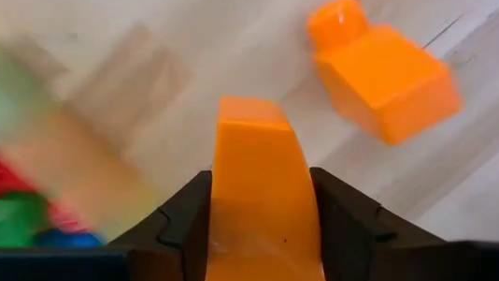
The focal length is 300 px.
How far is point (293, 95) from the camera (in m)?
0.17
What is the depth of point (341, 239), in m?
0.07
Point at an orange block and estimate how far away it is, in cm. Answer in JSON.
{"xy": [390, 84], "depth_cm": 11.7}
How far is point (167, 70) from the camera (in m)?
0.17
